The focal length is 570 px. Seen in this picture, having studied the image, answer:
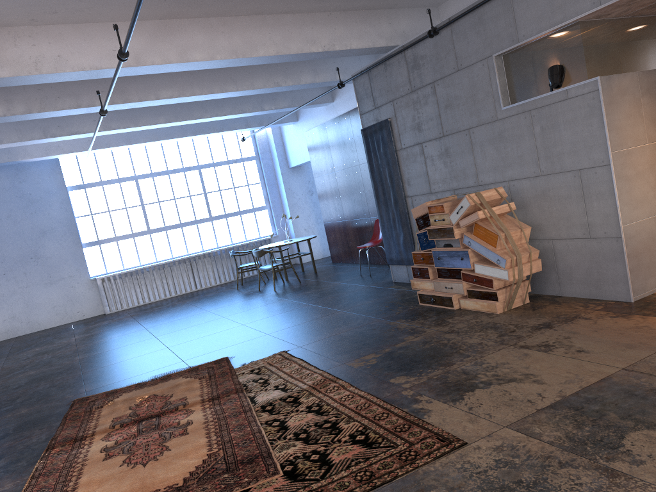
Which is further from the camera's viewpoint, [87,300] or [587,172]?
[87,300]

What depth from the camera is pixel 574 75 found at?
18.1ft

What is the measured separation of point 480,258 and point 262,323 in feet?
11.1

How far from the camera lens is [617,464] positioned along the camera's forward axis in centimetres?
281

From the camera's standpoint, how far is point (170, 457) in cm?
397

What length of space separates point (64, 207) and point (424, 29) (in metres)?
8.99

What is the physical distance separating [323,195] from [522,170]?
745 centimetres

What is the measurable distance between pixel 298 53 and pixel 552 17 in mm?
3255

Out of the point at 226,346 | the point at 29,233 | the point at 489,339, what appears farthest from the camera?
the point at 29,233

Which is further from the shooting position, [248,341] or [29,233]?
[29,233]

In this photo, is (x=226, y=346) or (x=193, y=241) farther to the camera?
(x=193, y=241)

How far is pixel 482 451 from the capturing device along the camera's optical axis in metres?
3.21

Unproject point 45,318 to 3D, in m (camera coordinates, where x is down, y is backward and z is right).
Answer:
(1.32, -12.56, -6.79)

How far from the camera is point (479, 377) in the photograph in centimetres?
435

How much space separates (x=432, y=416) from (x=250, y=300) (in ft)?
23.3

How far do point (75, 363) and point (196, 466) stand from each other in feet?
17.2

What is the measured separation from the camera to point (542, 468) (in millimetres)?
2913

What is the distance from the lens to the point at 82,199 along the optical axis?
13.0m

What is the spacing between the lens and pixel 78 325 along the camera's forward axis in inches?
472

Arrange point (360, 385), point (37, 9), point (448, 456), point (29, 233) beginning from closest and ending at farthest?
point (448, 456) → point (360, 385) → point (37, 9) → point (29, 233)

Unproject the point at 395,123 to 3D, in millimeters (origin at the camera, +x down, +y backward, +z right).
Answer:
(-1942, -8195, 626)

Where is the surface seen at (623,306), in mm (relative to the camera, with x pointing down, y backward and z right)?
(455, -5361, 2566)

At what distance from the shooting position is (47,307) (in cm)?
1257
